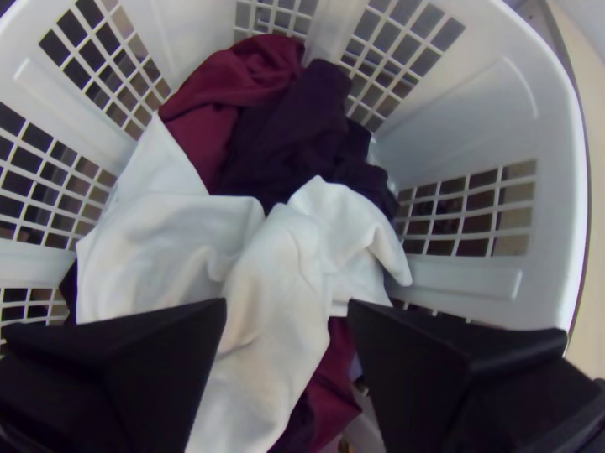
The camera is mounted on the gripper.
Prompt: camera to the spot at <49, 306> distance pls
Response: 8.2 in

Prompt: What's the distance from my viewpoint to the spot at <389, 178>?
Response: 13.7 in

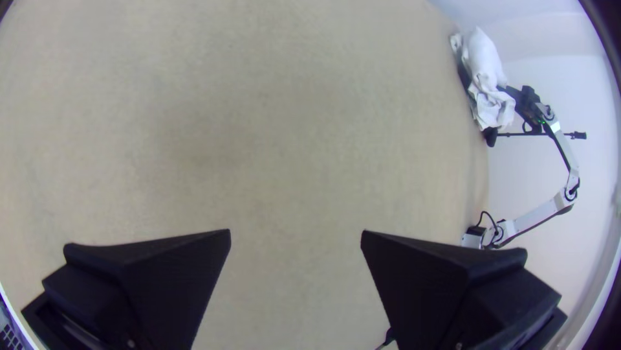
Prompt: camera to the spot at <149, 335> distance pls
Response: 1.7 in

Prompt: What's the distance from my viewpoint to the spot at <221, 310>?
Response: 7.6 in

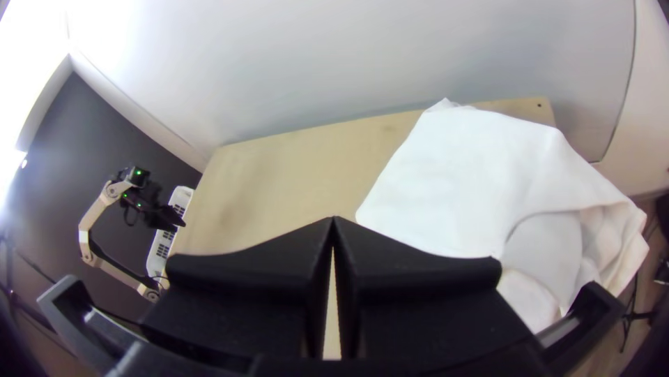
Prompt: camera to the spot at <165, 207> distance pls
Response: 21.3 in

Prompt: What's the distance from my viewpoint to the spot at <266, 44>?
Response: 18.9 in

